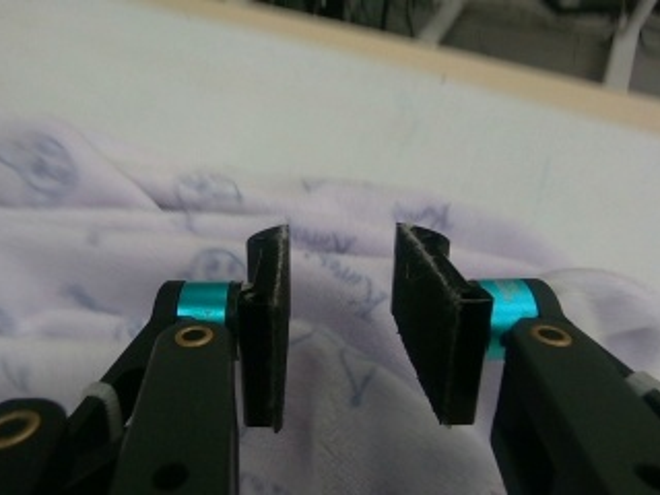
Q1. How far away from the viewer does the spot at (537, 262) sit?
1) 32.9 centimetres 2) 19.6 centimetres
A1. 2

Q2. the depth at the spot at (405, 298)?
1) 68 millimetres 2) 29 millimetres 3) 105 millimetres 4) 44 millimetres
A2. 3

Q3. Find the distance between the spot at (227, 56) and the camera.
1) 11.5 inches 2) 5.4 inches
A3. 1

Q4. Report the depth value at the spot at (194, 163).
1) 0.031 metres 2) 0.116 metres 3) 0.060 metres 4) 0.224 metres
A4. 4

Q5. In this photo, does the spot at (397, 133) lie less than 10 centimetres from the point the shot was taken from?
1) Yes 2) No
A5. 2

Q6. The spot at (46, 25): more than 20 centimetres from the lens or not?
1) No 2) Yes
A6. 2

